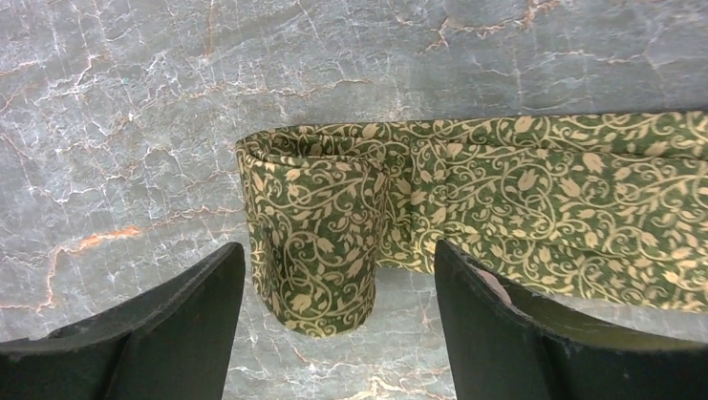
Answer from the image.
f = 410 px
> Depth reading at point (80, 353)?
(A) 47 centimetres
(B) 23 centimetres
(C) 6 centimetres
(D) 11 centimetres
C
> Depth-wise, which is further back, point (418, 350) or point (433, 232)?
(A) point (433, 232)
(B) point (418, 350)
B
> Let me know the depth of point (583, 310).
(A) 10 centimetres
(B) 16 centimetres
B
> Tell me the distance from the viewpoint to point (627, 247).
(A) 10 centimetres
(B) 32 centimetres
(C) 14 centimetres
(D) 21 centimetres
C
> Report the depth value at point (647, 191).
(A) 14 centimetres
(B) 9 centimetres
A
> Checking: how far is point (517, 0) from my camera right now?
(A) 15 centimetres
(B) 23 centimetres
A
